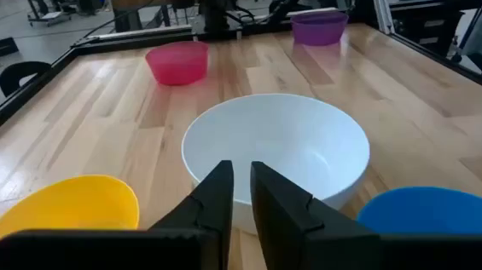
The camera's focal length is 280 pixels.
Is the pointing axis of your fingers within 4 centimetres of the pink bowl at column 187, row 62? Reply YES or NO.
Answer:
NO.
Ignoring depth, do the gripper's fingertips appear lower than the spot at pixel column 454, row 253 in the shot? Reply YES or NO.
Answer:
NO.
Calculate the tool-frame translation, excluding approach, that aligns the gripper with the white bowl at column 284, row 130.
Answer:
Right 6.7 centimetres; down 5.5 centimetres.
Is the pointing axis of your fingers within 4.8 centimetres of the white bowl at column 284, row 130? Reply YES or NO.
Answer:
NO.
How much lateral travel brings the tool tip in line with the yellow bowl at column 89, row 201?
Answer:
Left 13.3 centimetres.
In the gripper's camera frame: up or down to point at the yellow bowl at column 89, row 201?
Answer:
Down.
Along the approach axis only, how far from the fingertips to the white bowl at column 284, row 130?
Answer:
Approx. 20.7 centimetres.
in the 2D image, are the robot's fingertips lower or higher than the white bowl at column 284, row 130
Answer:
Lower.
